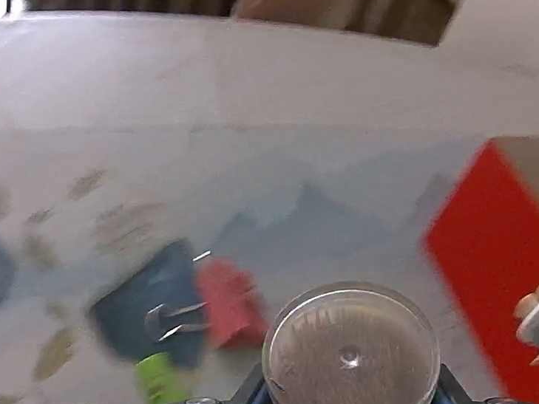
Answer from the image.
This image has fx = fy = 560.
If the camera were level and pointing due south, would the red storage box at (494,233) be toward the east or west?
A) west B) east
A) west

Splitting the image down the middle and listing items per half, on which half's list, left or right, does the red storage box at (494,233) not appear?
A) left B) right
A) left

